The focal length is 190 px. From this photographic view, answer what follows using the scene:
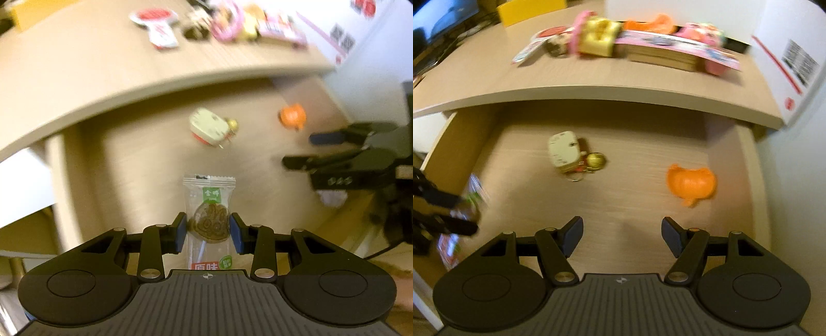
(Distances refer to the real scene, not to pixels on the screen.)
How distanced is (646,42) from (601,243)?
215 mm

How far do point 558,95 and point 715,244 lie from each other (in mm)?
177

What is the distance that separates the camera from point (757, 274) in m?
0.049

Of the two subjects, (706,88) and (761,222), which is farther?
(706,88)

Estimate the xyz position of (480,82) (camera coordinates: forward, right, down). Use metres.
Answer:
(0.183, -0.195, -0.128)

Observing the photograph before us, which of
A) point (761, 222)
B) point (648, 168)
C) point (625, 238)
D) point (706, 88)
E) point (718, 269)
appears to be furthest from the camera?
point (648, 168)

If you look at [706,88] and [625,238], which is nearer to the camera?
[706,88]

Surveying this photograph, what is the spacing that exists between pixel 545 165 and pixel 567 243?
18.2 centimetres

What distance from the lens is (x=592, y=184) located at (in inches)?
9.41

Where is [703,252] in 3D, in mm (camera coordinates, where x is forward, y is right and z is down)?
(71, 34, 32)

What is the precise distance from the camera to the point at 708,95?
141 mm

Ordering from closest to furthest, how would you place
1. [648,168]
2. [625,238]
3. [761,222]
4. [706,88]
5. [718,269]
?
[718,269]
[761,222]
[706,88]
[625,238]
[648,168]

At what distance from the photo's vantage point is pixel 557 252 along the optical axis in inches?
2.75

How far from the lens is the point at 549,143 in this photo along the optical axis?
0.812 feet

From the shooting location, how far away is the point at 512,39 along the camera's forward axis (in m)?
0.256

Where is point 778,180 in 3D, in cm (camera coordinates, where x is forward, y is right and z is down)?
(12.6, 13.5, 0.4)

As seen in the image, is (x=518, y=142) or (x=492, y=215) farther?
(x=518, y=142)

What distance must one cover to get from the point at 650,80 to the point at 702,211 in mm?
161

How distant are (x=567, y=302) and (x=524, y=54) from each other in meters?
0.257

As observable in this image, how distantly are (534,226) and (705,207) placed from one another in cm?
21.3

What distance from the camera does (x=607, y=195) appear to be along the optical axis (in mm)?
232

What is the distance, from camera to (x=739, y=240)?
7.5cm

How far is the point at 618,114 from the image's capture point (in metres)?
0.291
